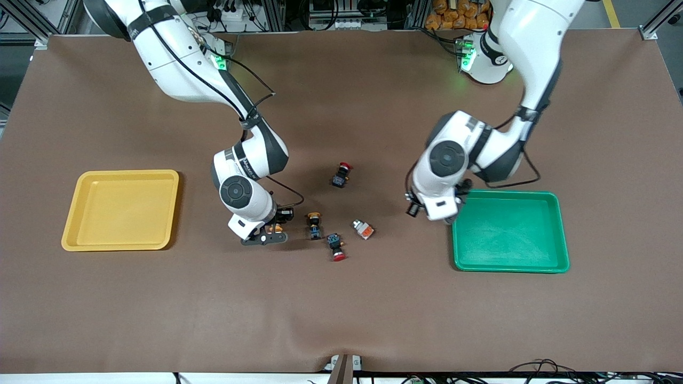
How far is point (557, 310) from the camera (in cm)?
99.4
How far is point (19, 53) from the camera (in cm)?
237.9
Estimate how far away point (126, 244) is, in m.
1.074
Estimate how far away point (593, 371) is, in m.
0.939
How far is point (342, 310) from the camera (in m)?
1.002
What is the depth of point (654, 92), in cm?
125.0
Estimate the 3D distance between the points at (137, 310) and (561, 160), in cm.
140.4
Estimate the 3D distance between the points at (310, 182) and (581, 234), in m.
0.860
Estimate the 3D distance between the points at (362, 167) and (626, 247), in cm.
83.7
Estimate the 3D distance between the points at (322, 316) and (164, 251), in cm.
52.0
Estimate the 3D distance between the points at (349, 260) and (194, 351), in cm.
50.3
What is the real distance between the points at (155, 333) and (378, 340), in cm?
63.2
